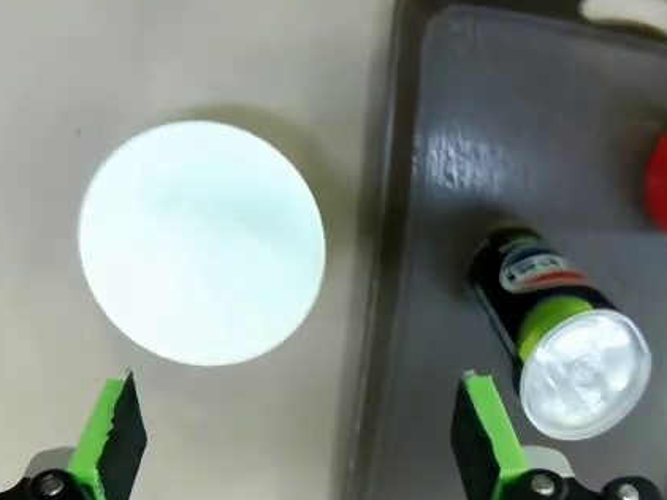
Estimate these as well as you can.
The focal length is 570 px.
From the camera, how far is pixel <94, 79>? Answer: Its depth is about 10.7 inches.
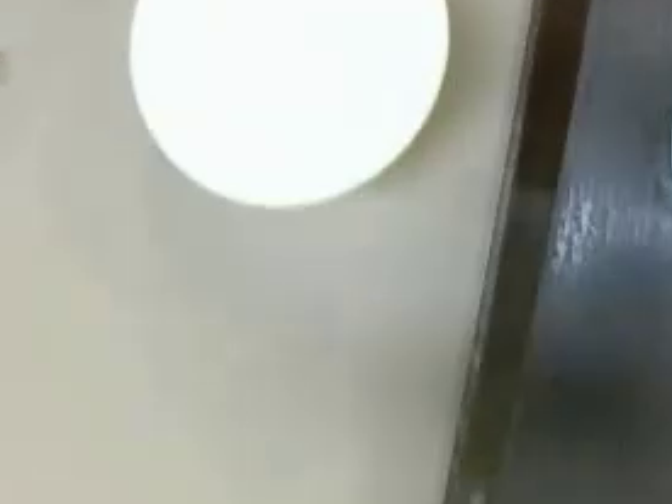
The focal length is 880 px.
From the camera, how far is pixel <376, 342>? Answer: Its depth is about 13.6 inches.
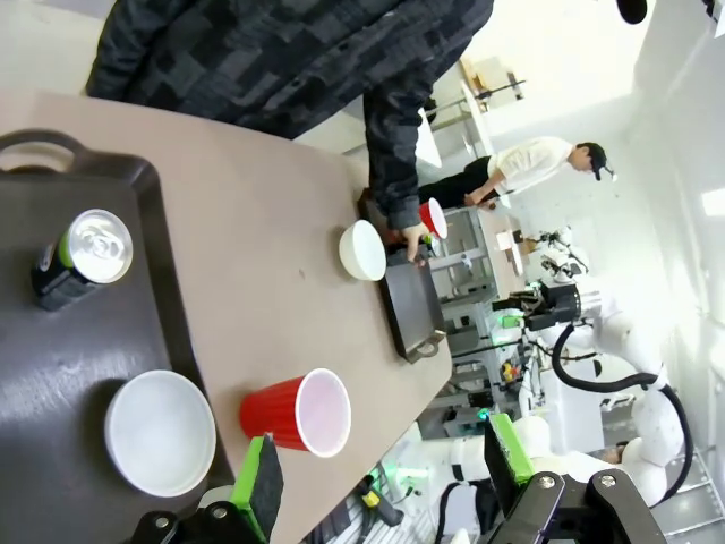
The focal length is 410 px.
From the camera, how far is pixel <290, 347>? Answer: Its depth is about 22.6 inches.
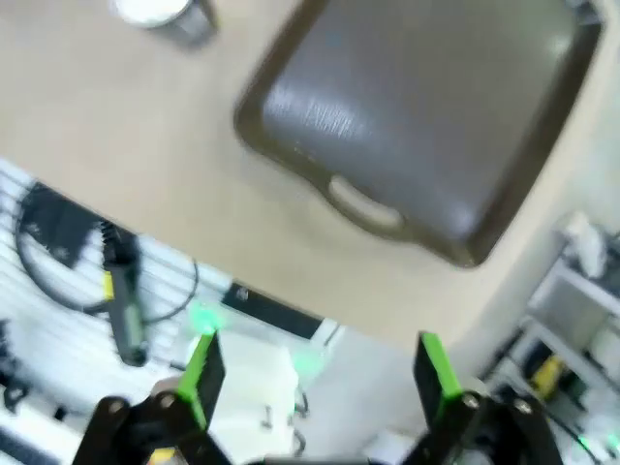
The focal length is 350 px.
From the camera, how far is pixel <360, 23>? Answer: Its depth is about 10.4 inches.
